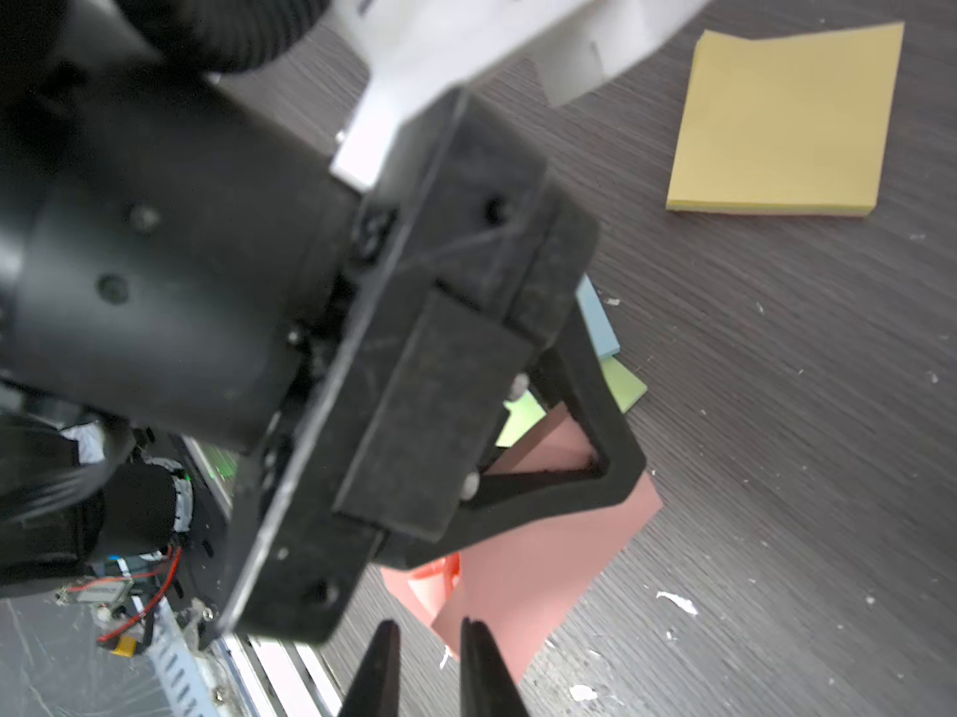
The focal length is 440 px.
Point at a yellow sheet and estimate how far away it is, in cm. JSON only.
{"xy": [787, 101], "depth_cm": 18.9}
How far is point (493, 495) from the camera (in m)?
0.10
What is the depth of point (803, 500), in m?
0.18
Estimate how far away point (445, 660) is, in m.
0.23
